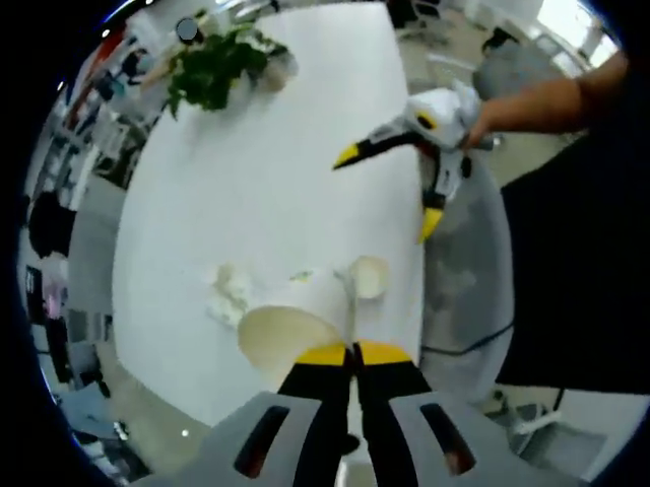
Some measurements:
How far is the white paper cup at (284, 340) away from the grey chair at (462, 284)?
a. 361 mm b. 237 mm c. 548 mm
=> a.
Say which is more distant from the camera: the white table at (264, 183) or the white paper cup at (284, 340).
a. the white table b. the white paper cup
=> a.
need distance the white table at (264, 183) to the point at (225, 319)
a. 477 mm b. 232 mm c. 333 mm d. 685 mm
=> c.
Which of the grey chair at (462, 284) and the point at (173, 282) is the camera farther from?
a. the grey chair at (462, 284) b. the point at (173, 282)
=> b.
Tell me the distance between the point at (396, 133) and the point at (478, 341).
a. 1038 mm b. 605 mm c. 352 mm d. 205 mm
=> c.
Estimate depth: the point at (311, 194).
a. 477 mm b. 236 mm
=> a.
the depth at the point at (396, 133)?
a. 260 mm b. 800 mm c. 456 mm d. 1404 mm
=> a.
